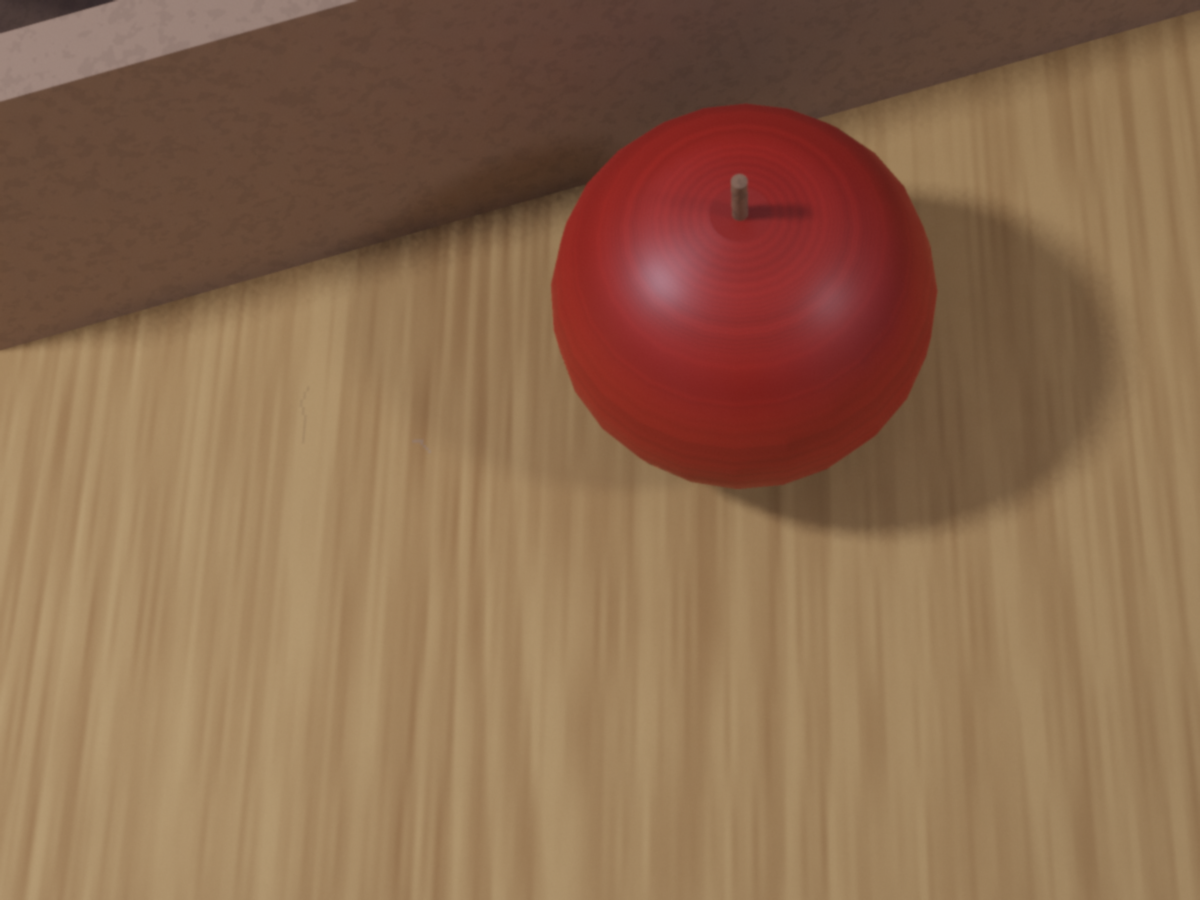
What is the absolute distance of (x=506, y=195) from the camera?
319 millimetres

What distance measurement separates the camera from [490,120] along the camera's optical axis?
29.4 centimetres

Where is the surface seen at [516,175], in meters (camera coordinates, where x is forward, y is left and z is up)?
(0.313, 0.016, 0.054)

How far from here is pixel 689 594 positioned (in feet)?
0.958

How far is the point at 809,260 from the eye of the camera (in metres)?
0.247

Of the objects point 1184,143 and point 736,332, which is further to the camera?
point 1184,143

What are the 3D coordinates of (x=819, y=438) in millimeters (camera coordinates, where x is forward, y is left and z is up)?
(259, -36, 2)

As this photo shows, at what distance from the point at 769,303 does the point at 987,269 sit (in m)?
0.080

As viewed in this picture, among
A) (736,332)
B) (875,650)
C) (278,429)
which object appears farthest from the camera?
(278,429)

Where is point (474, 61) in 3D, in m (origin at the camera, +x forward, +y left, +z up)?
(0.276, 0.022, 0.067)

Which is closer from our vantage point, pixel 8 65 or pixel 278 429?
pixel 8 65

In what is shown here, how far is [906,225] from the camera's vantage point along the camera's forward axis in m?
0.259

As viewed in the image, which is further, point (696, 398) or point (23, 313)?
point (23, 313)

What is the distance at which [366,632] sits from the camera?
29.5 cm

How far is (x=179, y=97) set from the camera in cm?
26.4

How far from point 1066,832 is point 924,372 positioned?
3.44 inches

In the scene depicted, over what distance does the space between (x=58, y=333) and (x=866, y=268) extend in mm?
168

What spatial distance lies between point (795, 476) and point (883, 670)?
0.042 m

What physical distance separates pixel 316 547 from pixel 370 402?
31mm

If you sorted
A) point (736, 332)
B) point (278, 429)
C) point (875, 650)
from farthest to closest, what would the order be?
point (278, 429), point (875, 650), point (736, 332)

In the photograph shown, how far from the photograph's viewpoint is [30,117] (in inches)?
10.17

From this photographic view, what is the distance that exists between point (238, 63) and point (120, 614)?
10.7 centimetres

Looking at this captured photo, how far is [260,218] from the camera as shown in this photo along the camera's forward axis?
30.3cm
